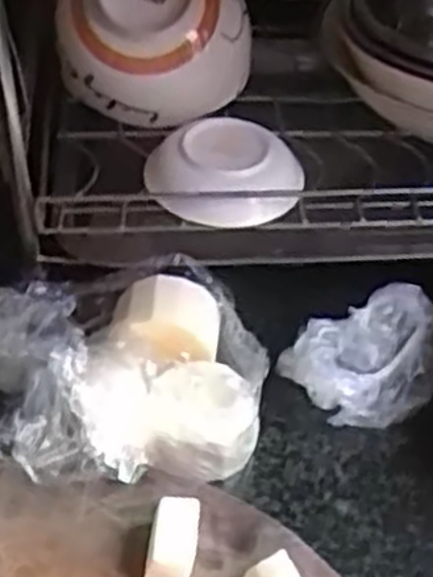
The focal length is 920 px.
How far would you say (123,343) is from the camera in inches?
18.62

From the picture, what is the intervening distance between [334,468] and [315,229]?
15.4 centimetres

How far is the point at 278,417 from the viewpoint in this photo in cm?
50.8

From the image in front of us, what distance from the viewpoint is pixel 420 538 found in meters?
0.458

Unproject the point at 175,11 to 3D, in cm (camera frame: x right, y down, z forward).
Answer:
(-2.4, -16.8, 56.9)

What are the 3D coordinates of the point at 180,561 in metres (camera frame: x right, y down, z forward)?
(-0.015, 0.117, 0.391)

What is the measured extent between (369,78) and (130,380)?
0.814 ft

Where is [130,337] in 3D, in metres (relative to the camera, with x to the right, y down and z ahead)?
(-0.044, 0.026, 0.482)

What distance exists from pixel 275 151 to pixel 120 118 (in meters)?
0.109

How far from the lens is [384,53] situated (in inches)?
21.85

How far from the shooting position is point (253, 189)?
53.7 cm

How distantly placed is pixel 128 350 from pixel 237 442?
72 millimetres

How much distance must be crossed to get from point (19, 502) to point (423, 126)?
33.8cm

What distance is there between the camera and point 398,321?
0.521 meters

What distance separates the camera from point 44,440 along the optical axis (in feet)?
1.390

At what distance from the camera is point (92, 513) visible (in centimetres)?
41.8

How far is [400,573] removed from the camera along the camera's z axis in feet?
1.449
